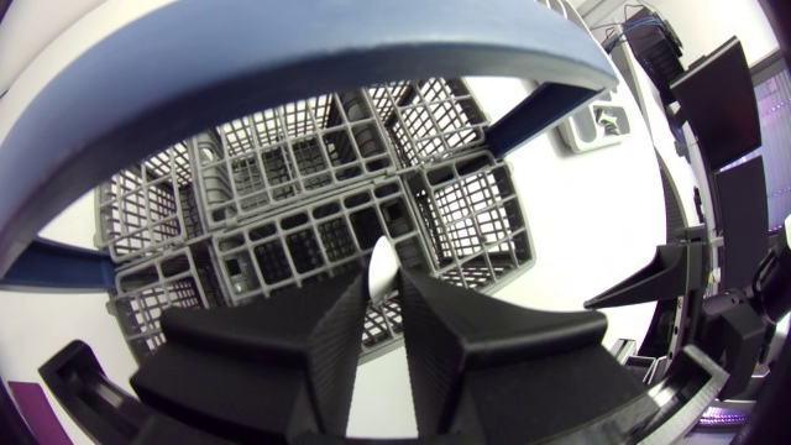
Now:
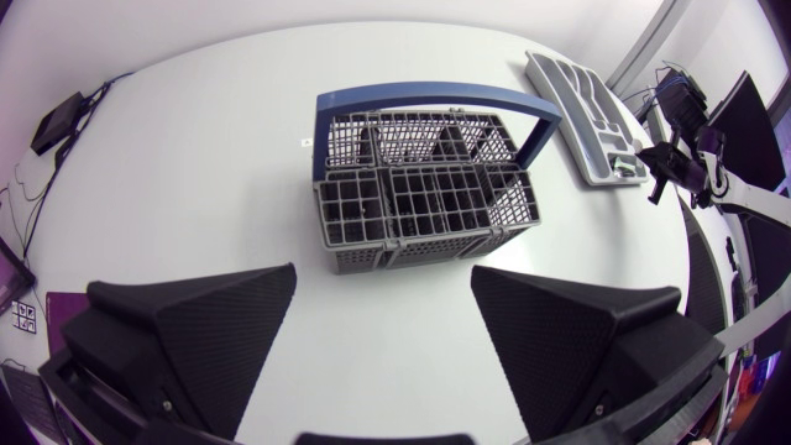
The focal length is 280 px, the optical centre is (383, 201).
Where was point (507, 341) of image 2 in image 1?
on the gripper
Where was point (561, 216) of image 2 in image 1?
[538, 201]
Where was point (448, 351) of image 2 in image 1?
[391, 416]
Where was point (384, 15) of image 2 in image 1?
out of view
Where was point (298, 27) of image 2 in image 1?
out of view
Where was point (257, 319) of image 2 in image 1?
on the gripper
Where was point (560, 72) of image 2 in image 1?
out of view
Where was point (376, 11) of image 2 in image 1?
out of view
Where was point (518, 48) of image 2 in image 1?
out of view
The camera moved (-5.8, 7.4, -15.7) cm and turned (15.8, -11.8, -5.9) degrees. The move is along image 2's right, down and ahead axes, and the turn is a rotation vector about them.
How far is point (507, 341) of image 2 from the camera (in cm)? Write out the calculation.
Match in image 1: it moves with the camera, so can't triangulate
Depth by eye ~ 8.4 cm
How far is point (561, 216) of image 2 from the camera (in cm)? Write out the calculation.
Match in image 1: (538, 201)
Lens distortion: too large to triangulate
Depth by eye ~ 40.6 cm
